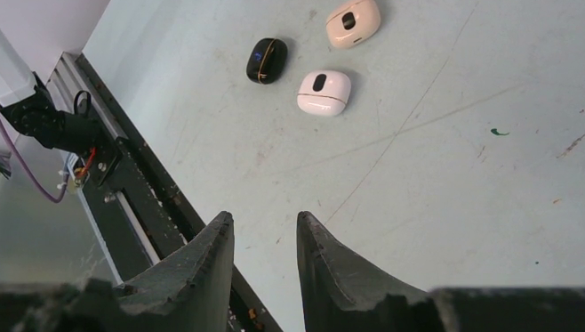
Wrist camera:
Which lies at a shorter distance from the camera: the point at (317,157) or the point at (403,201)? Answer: Of the point at (403,201) and the point at (317,157), the one nearer the lens is the point at (403,201).
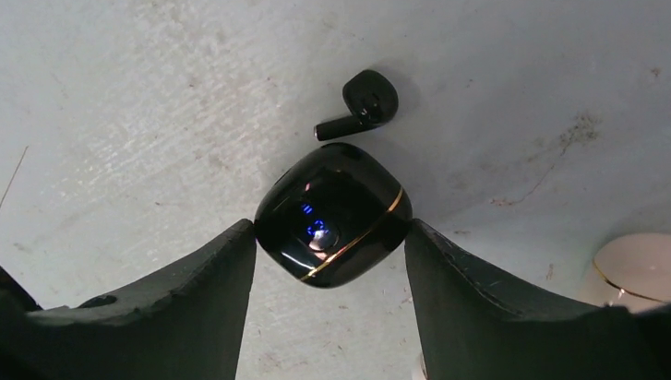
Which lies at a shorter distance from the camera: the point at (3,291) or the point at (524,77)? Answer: Of the point at (524,77) and the point at (3,291), the one nearer the lens is the point at (524,77).
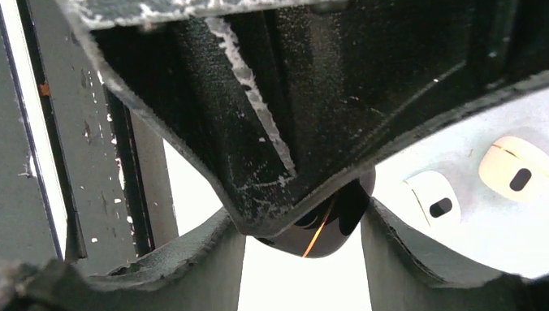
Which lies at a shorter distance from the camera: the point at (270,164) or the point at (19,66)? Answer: Of the point at (19,66) and the point at (270,164), the one nearer the lens is the point at (270,164).
